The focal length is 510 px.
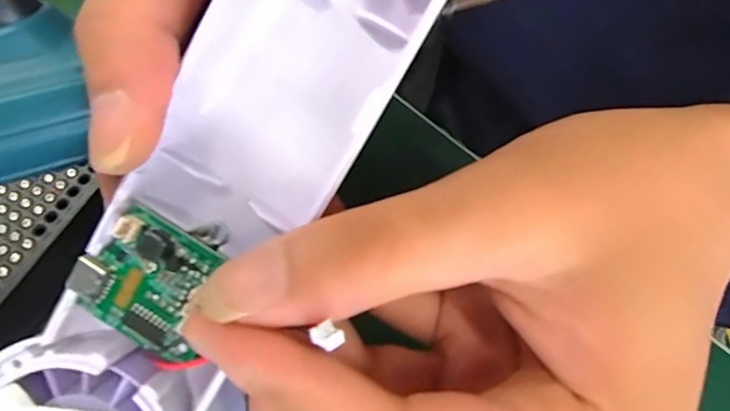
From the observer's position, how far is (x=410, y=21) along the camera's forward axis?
0.112 meters

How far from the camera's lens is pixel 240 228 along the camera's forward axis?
0.406 feet

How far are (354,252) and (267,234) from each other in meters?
0.034

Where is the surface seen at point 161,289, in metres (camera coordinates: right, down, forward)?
(-0.046, 0.019, 0.116)

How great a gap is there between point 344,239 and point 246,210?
3.6 centimetres

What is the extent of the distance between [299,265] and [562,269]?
50 millimetres

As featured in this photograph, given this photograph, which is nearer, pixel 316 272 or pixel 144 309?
pixel 316 272

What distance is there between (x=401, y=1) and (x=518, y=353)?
0.288 feet

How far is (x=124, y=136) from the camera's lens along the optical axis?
0.103 meters

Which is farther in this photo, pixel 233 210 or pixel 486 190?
pixel 233 210

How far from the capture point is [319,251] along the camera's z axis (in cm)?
9.9

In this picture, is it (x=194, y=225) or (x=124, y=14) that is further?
(x=194, y=225)

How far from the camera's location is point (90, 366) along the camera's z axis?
0.119 m

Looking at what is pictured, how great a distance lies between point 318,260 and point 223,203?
0.125 ft

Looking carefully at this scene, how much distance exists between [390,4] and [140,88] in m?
0.056

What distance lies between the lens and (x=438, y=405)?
0.312ft

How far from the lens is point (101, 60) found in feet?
0.338

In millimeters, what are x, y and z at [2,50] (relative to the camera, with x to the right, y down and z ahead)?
(-80, -34, 113)

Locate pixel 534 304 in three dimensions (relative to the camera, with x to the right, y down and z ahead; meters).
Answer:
(0.033, 0.019, 0.099)

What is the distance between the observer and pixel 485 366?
0.125 meters

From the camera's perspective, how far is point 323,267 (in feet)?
0.318
